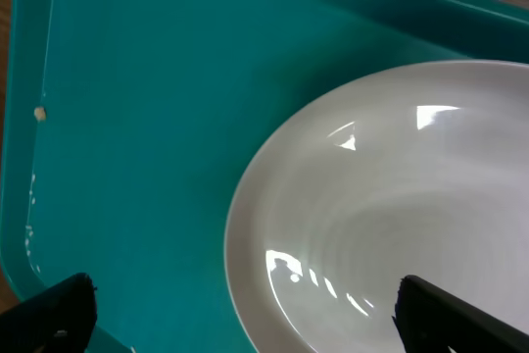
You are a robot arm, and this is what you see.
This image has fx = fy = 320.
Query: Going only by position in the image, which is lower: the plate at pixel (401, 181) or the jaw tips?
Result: The jaw tips are lower in the image.
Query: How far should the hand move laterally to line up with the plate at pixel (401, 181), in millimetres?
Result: Just about 73 millimetres right.
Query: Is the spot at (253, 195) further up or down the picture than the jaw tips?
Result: The spot at (253, 195) is further up in the picture.
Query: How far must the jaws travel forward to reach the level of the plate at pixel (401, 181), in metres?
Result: About 0.063 metres, forward only.
